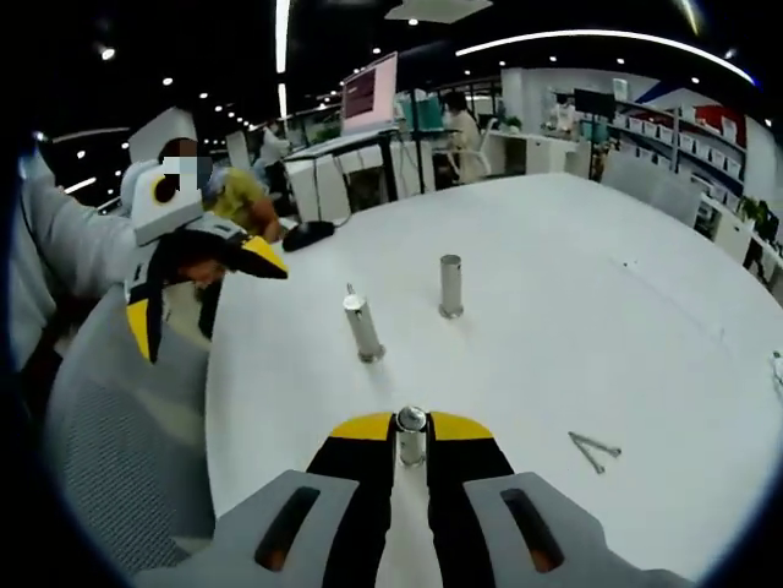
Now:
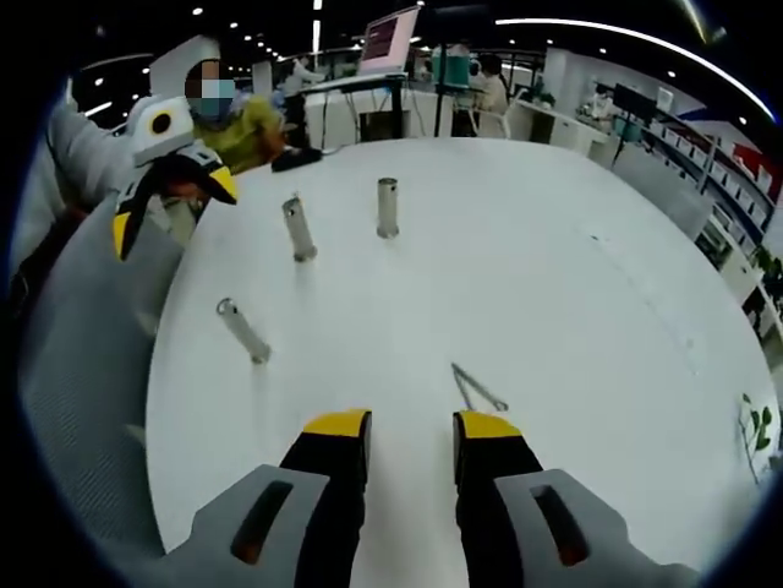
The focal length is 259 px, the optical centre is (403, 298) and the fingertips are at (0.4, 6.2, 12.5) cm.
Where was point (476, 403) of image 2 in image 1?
[597, 458]
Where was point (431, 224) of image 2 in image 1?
[486, 292]
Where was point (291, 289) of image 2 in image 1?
[371, 396]
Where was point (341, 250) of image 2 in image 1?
[409, 340]
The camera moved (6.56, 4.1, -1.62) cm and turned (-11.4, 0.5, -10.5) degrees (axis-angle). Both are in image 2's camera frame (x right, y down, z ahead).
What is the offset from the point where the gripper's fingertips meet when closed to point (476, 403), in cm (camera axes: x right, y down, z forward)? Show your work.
Match in image 1: (597, 458)
Lens distortion: too large to triangulate
Depth ≈ 16.2 cm
Right of the camera ≈ 5.0 cm
Down from the camera ≈ 7.2 cm
From the fingertips = (right, down, depth) - fingertips = (5.0, 7.2, 16.2) - (0.4, 6.2, 12.5) = (4.6, 1.0, 3.7) cm
Is that point where the fingertips would close? no
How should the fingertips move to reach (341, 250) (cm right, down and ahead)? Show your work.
Match in image 1: (409, 340)
Lens distortion: small
With the camera's turn undone = (409, 340) rotated by (11.4, -0.5, 10.5) degrees = (404, 289)
Parallax in x = 404 - 341 = 63 px
Pixels from centre = 404 - 403 = 1 px
Depth = (focal length · move right - pixels from centre · move ahead) / parallax = (259 · 6.56 - 1 · (-1.62)) / 63 = (1699.04 - (-1.62)) / 63 = 1700.66 / 63 = 27.0 cm
Right of the camera ≈ -6.6 cm
Down from the camera ≈ -5.2 cm
From the fingertips = (right, down, depth) - fingertips = (-6.6, -5.2, 27.0) - (0.4, 6.2, 12.5) = (-7.0, -11.4, 14.5) cm
Is that point where the fingertips would close? no
